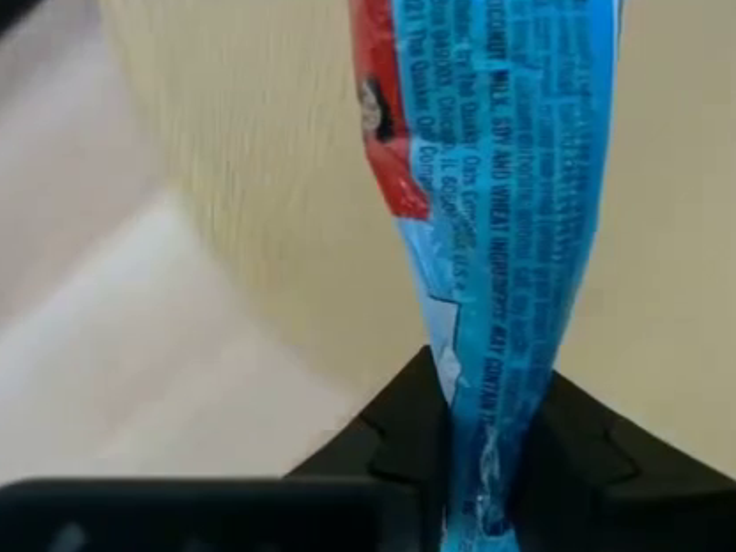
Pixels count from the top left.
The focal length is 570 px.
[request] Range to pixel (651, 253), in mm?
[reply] 179 millimeters
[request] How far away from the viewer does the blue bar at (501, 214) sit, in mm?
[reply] 66 millimeters
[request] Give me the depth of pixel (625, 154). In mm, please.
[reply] 174 millimeters
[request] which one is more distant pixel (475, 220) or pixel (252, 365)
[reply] pixel (252, 365)
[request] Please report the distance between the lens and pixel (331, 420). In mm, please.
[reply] 181 millimeters
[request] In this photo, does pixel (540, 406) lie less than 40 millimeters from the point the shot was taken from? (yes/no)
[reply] no
